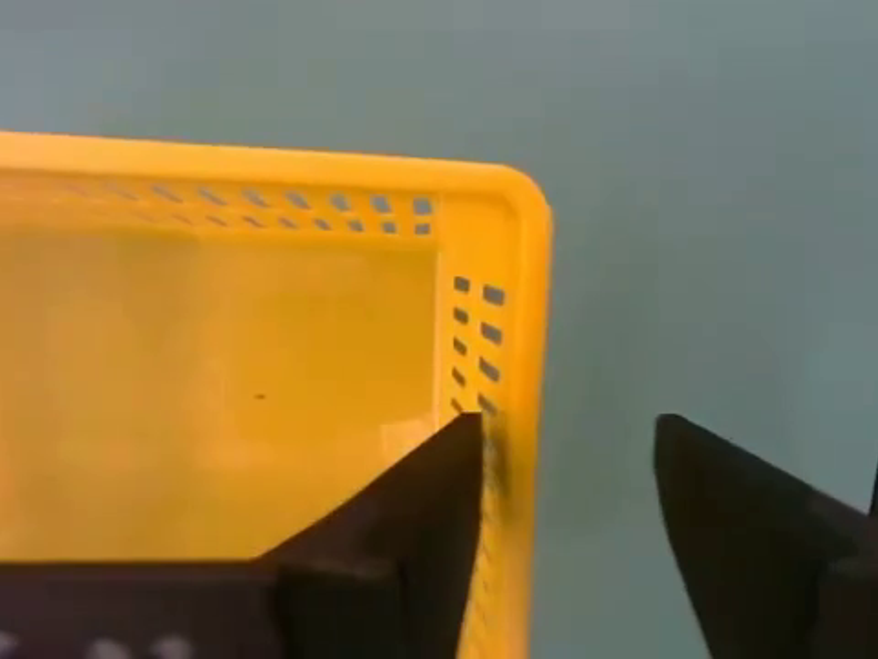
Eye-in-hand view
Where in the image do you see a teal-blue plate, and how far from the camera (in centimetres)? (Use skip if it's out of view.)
skip

Do you have the yellow basket in sight?
Yes

